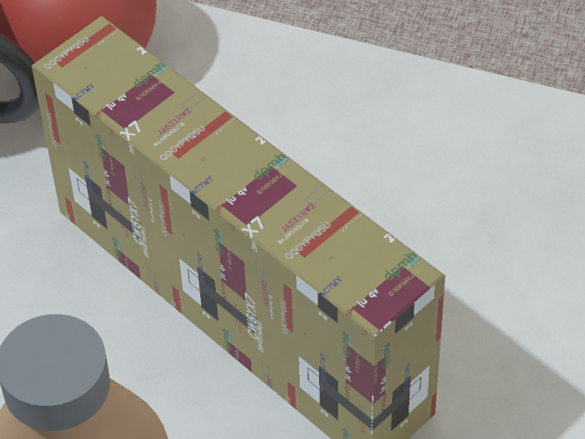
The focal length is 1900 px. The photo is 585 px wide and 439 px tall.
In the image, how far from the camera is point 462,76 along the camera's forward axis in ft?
2.694

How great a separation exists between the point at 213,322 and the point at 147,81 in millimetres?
97

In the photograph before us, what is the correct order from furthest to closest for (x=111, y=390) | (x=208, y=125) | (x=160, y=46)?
(x=160, y=46) → (x=208, y=125) → (x=111, y=390)

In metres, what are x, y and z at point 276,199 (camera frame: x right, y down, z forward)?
(-0.006, -0.007, 0.667)

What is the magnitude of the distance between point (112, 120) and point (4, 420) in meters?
0.177

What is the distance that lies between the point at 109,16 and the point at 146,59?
3.02 inches

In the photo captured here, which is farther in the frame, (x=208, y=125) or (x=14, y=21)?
(x=14, y=21)

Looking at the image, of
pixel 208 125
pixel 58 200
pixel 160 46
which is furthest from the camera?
pixel 160 46

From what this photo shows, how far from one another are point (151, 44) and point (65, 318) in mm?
325

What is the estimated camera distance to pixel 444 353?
73.5 centimetres

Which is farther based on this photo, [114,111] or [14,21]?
[14,21]

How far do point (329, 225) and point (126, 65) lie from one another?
4.18 inches

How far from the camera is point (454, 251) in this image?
76.4cm

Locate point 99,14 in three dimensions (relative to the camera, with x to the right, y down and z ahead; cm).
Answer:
(-7.9, -8.4, 77.6)

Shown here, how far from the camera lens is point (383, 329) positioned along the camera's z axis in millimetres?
633

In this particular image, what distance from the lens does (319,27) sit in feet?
6.476

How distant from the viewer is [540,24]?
77.57 inches

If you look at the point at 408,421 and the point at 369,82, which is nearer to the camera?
the point at 408,421

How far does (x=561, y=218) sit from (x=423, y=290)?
5.87 inches

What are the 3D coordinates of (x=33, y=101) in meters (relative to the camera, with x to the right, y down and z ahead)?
(-0.105, -0.047, 0.768)

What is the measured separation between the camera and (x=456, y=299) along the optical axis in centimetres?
75.0

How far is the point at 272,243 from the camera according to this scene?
0.655m

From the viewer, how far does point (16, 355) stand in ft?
1.711
